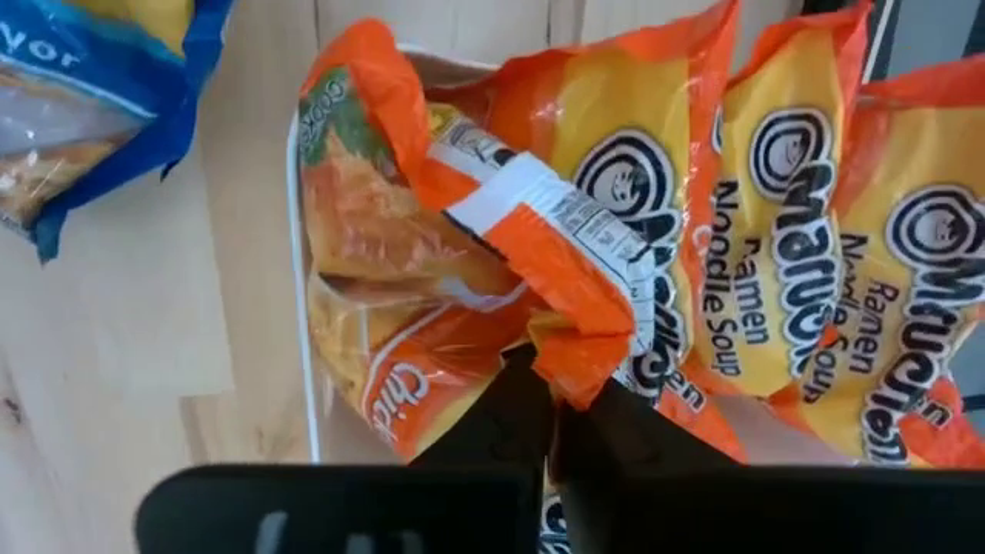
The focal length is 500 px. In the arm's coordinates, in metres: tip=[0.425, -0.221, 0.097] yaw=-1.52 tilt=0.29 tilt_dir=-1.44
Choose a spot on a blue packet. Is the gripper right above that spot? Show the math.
Blue packet: at (108, 60)
Spot straight below the gripper: (452, 247)
Error right in the picture ≈ -0.088 m
Error up in the picture ≈ 0.063 m
Picture right, in the arm's axes = (cos(yaw), sin(yaw)) = (cos(-1.52), sin(-1.52)) = (0.051, -0.999)
Picture up, in the arm's axes = (-sin(yaw), cos(yaw)) = (0.999, 0.051)
Move = error right × picture right + error up × picture up = -0.088 × (0.051, -0.999) + 0.063 × (0.999, 0.051) = (0.058, 0.091) m
New position = tip + move = (0.425, -0.221) + (0.058, 0.091) = (0.483, -0.130) m
Distance to move = √(0.058² + 0.091²) = 0.108 m
Lined up (within 0.02 m)? 0.108 ≥ 0.02, so no
